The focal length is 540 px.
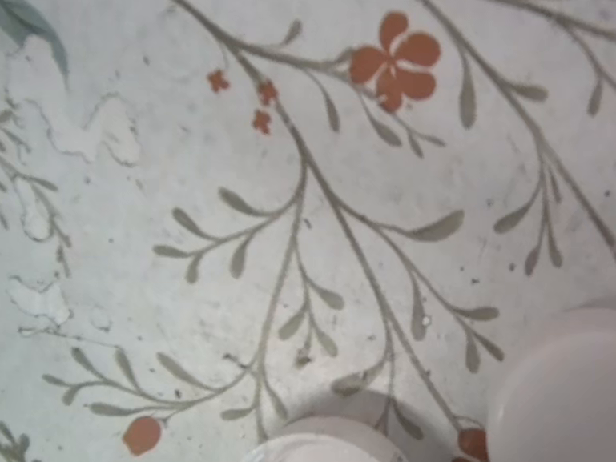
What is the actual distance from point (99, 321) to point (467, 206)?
0.082 metres

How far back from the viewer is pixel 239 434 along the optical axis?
119 mm

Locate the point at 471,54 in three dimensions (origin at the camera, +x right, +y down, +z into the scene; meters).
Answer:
(0.029, -0.028, 0.093)

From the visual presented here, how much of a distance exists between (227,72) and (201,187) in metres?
0.021

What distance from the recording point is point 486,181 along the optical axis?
9.4cm

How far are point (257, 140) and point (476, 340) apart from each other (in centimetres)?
5.4

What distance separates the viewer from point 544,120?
8.9cm

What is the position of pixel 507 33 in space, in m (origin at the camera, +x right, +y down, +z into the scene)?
(0.034, -0.031, 0.091)

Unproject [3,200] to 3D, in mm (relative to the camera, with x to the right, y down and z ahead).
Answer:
(-60, -4, 136)

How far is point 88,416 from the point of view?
134mm

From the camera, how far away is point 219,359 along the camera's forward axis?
11.9 centimetres

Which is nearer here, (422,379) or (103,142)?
(422,379)

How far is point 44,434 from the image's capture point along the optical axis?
0.457ft

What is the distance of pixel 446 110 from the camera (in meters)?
0.096

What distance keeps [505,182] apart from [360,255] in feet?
0.099

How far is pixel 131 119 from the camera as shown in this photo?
12.1 cm

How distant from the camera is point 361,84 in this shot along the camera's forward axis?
102 mm

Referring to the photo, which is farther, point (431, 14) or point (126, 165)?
point (126, 165)

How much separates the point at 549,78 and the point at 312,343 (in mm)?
64

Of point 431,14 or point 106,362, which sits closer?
point 431,14

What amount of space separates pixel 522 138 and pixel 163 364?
3.39 inches
